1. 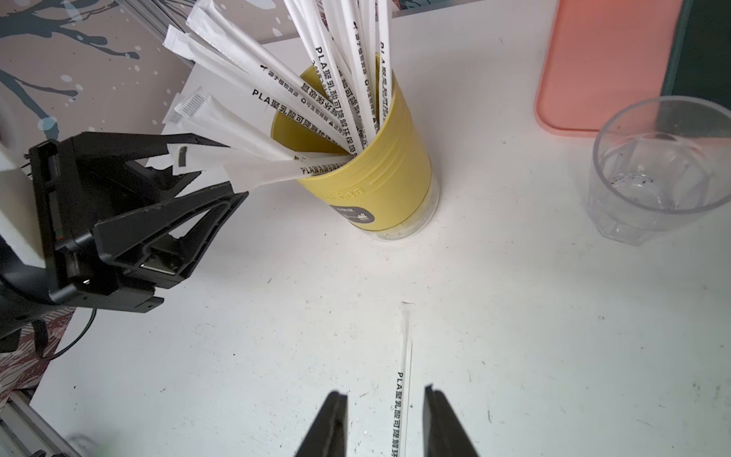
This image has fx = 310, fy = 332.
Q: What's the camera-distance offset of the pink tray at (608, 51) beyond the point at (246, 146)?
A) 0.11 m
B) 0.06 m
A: A
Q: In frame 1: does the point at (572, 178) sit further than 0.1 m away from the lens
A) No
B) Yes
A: B
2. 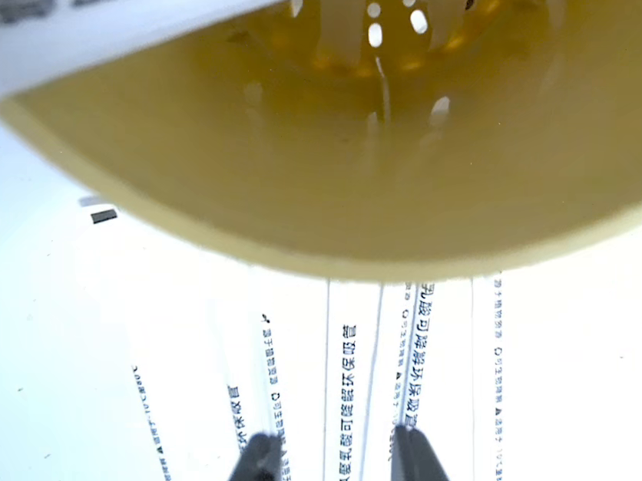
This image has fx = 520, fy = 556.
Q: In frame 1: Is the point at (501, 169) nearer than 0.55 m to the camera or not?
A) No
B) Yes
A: B
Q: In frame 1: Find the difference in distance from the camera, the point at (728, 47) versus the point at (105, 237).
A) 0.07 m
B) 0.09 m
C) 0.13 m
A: B
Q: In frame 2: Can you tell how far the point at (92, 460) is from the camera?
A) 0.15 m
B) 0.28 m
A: B
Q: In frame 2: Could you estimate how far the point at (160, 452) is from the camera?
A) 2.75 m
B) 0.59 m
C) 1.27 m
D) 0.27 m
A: D
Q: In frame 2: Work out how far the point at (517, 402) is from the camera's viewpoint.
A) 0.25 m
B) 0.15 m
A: A
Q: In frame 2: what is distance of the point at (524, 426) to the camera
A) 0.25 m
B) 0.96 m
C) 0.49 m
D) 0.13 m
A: A
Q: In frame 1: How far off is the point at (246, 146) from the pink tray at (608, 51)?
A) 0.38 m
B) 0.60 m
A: A
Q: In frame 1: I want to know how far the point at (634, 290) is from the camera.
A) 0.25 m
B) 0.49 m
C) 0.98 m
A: A
